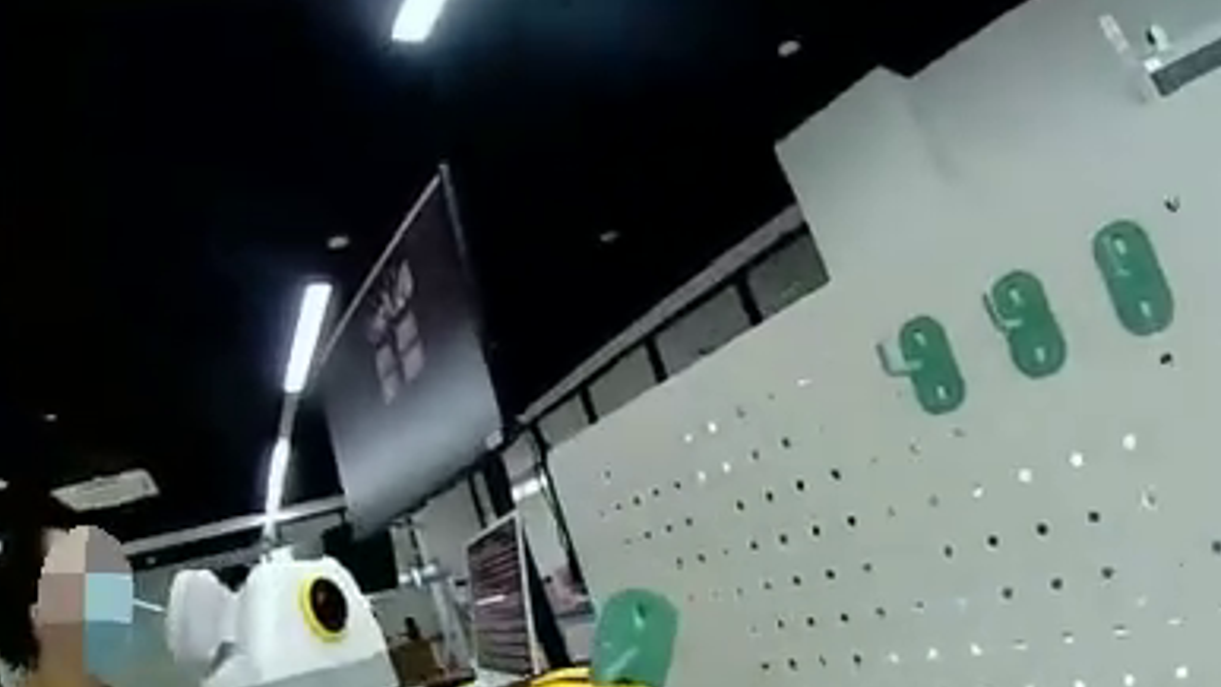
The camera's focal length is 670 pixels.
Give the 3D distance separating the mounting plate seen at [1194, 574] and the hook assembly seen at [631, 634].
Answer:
22.3 cm
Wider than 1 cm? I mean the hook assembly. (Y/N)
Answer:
Y
